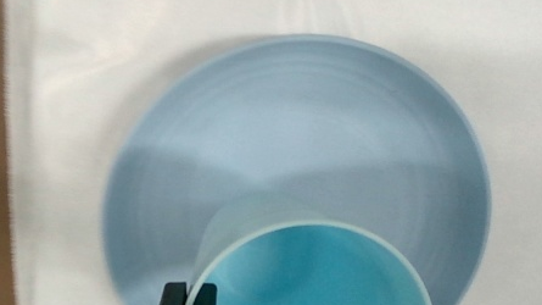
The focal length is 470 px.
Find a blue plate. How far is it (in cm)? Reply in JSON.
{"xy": [331, 123], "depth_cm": 24.2}
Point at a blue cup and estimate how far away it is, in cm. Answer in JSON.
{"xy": [313, 282], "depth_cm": 23.0}
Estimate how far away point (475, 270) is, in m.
0.26
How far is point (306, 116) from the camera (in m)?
0.24
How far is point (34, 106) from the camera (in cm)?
23.9
